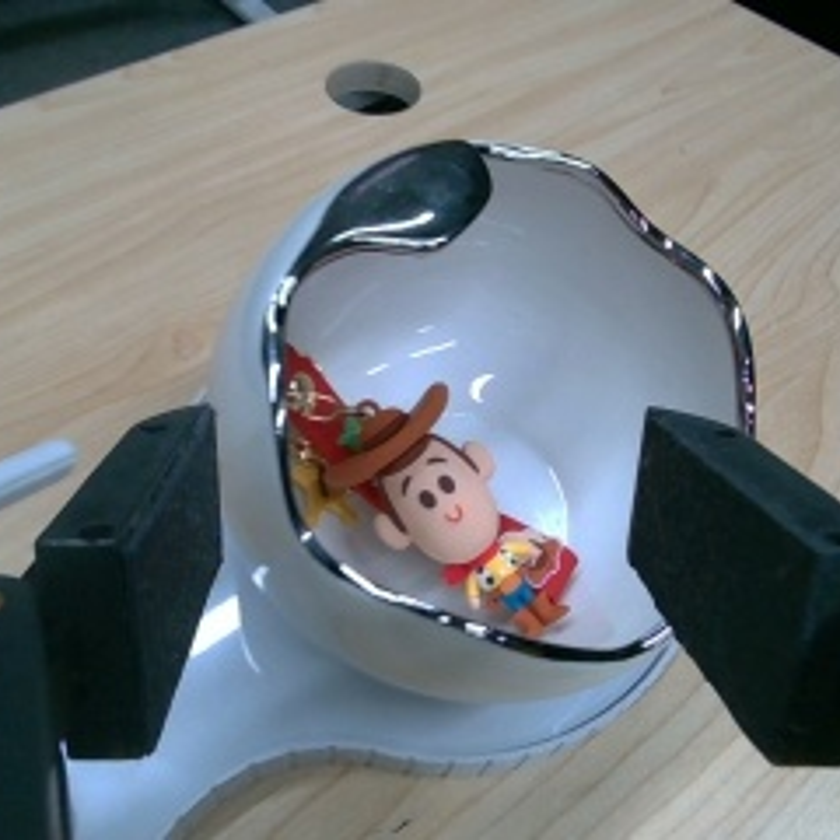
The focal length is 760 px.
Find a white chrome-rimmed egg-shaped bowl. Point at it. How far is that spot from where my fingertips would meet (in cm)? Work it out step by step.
Where the fingertips would meet: pixel (418, 471), depth ≈ 11.4 cm
White chrome-rimmed egg-shaped bowl: pixel (558, 309), depth ≈ 22.0 cm
Ahead = object depth - fingertip depth = 22.0 - 11.4 = 10.6 cm
Right of the fingertips ≈ 5.0 cm
Down from the fingertips ≈ -4.0 cm
Distance = √(ahead² + right² + down²) = √(10.6² + 5.0² + (-4.0)²) = 12.4 cm
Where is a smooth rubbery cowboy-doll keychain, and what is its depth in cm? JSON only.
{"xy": [372, 446], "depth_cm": 19.6}
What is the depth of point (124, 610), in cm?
7.1
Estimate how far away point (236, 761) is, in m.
0.19
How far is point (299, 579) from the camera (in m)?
0.15
